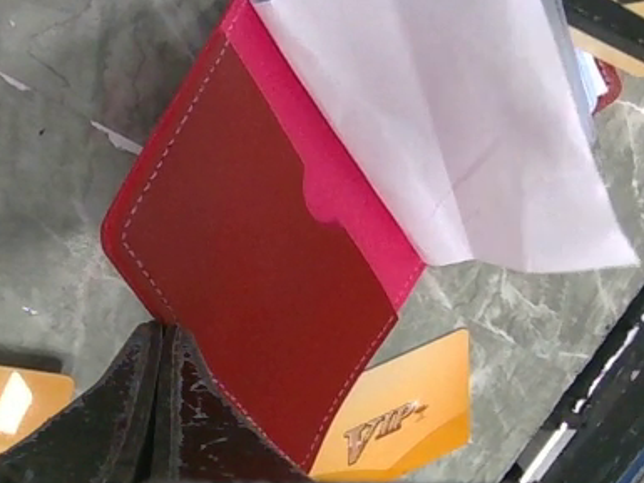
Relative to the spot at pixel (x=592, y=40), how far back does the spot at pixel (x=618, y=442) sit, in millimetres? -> approximately 124 mm
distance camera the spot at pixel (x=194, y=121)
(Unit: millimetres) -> approximately 153 mm
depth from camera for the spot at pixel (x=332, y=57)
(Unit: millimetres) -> approximately 166 mm
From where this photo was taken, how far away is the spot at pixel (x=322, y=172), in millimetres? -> approximately 181 mm
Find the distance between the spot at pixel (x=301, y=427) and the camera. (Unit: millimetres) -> approximately 192 mm
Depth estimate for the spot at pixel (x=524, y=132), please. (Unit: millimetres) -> approximately 165 mm
